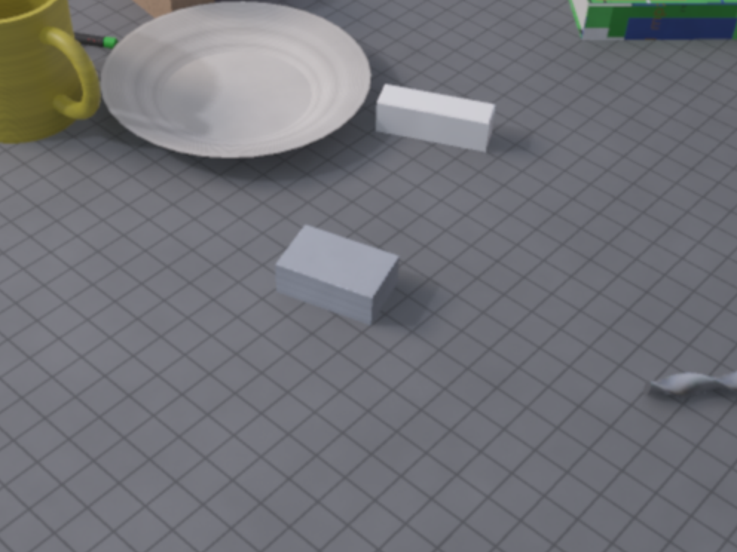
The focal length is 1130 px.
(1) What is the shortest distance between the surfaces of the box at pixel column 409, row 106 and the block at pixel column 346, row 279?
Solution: 11.5 cm.
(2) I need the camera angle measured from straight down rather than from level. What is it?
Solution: 46 deg.
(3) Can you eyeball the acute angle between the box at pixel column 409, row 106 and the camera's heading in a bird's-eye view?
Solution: 77 deg.
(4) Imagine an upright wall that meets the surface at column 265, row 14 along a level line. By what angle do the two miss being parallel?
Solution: 66 deg.
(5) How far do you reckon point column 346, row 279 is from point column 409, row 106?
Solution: 15.0 cm.
